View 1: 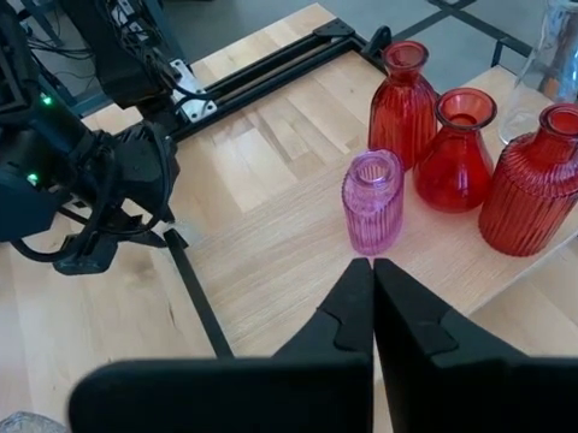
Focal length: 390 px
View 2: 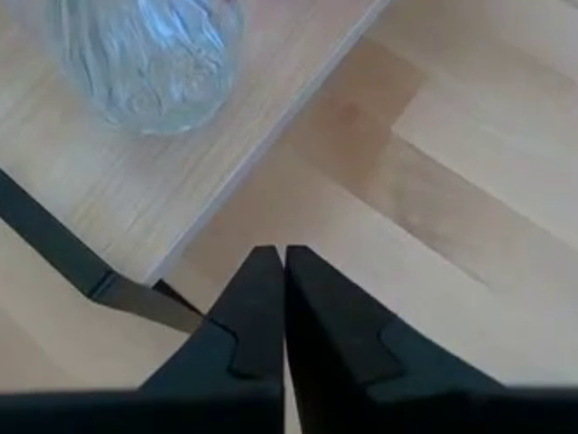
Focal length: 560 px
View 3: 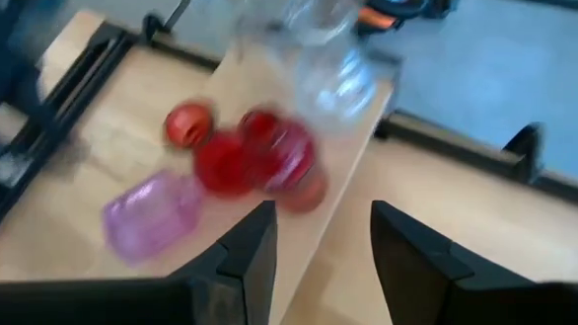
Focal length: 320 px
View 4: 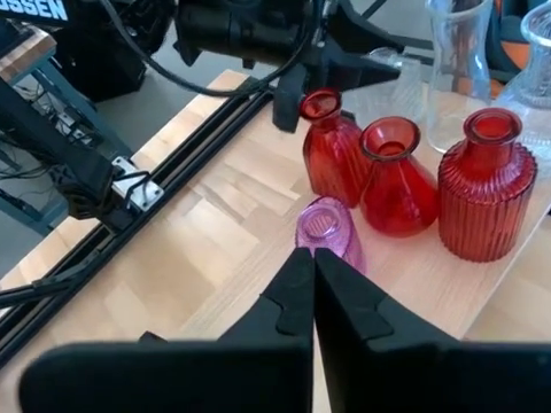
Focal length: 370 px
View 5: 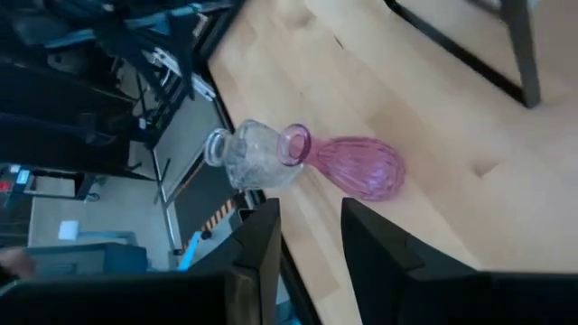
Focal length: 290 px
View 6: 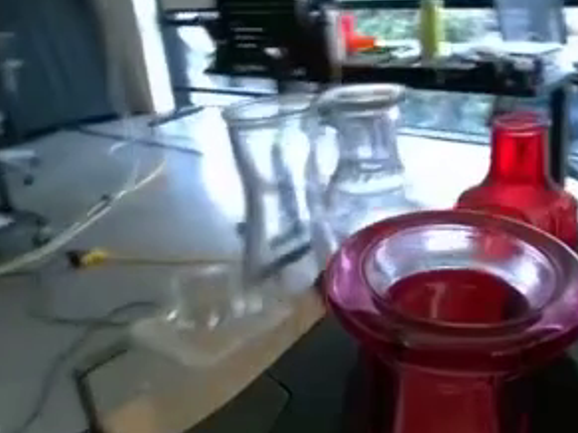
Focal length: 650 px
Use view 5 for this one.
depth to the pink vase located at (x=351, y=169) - 26.9cm
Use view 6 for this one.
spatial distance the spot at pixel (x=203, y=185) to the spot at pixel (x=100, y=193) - 58.1cm
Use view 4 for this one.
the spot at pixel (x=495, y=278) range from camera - 28.6cm
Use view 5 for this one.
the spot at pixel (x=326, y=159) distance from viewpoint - 25.5cm
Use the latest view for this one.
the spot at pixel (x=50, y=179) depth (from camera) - 407.7cm
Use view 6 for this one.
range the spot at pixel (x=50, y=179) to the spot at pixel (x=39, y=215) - 86.8cm
